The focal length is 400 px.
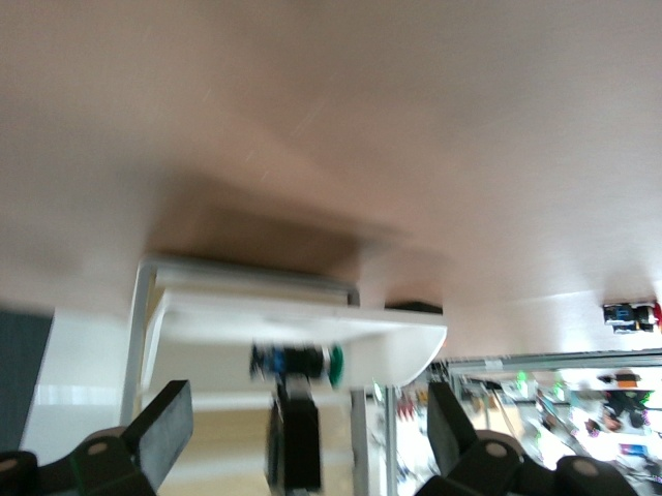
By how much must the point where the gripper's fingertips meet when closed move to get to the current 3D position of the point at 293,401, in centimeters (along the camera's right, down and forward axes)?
(-2.5, 6.8, 18.5)

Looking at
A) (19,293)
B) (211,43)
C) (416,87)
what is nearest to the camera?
(211,43)

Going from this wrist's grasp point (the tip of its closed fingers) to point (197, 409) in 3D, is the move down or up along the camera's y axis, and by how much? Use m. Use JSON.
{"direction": "down", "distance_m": 0.107}

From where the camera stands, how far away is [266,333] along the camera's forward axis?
459 millimetres

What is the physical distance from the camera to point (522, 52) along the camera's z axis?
189mm

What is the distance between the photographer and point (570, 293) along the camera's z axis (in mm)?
601

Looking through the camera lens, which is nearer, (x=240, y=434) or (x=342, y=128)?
(x=342, y=128)

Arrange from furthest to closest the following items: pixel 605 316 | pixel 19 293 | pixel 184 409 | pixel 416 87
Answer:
1. pixel 605 316
2. pixel 19 293
3. pixel 416 87
4. pixel 184 409

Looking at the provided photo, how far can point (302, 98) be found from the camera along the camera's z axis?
22.0 centimetres

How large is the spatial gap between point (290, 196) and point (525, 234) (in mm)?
236

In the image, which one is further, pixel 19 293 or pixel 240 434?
pixel 19 293

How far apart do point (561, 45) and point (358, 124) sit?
109 mm

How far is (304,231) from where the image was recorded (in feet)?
1.30

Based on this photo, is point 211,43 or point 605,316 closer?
point 211,43

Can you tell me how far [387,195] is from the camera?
0.32 m

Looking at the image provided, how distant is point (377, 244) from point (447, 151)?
0.561 ft

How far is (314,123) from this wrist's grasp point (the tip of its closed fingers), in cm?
15.9

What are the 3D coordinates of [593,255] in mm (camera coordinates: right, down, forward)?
(291, 4, 447)

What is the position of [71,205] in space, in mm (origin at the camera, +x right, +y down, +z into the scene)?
(-226, -41, 343)

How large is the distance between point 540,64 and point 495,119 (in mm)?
42

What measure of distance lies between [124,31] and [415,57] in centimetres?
13.5

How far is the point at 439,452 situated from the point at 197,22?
0.653 ft

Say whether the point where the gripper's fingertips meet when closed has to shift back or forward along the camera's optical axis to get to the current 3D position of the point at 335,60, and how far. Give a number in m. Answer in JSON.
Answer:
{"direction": "forward", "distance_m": 0.031}

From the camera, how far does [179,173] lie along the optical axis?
0.961ft

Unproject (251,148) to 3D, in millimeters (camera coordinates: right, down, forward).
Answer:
(-54, -69, 265)

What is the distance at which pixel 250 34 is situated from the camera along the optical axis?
18.2cm

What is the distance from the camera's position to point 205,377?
44.3 centimetres
